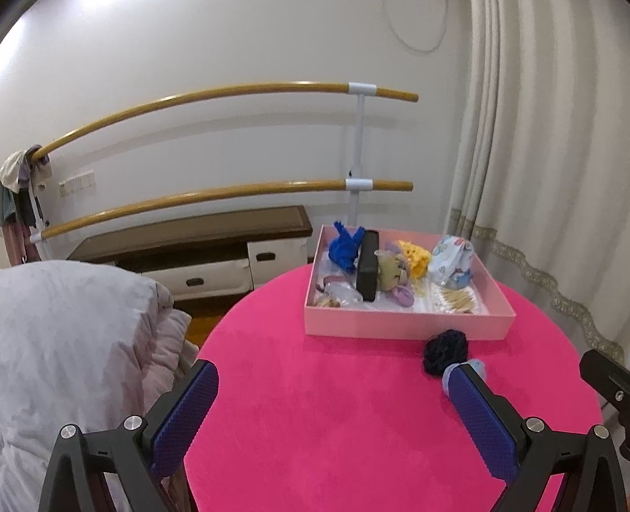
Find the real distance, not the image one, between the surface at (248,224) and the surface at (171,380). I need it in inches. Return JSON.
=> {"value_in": 39.2}
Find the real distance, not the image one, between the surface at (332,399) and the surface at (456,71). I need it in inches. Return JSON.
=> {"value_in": 76.4}
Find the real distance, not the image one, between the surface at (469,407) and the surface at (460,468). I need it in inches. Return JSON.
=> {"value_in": 8.1}
